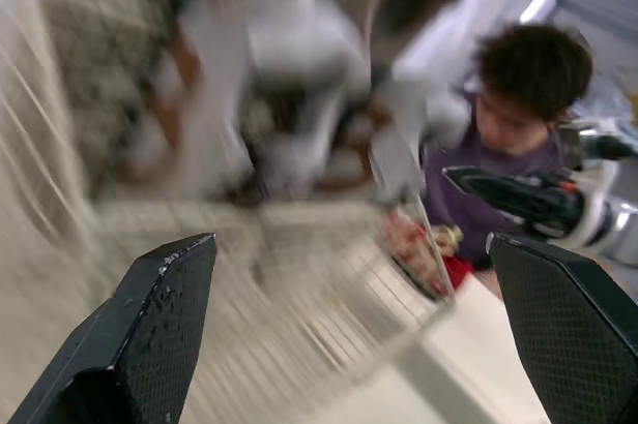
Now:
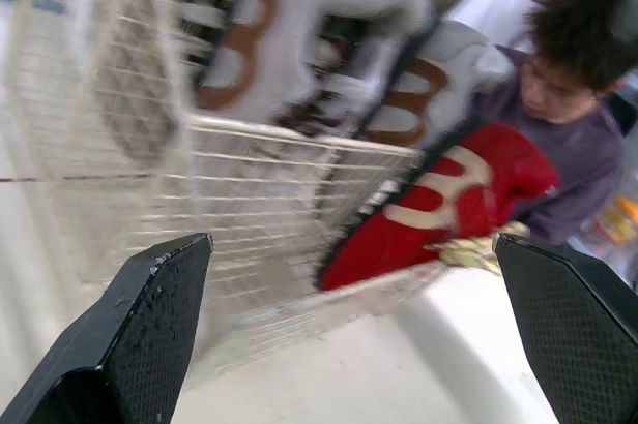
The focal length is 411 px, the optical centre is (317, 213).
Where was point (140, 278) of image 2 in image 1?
on the gripper
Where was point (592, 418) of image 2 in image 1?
on the gripper
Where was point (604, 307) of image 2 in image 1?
on the gripper
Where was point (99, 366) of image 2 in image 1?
on the gripper
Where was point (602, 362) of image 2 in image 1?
on the gripper
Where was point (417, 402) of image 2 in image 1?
out of view
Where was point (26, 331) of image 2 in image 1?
out of view
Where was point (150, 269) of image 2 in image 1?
on the gripper
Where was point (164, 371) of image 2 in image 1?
on the gripper
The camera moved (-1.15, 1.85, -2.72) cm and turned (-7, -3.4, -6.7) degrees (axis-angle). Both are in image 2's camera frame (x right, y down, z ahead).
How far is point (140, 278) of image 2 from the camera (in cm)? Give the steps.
Same point in image 1: it moves with the camera, so can't triangulate
Depth ≈ 7.0 cm
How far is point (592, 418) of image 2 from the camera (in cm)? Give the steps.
Same point in image 1: it moves with the camera, so can't triangulate
Depth ≈ 6.5 cm
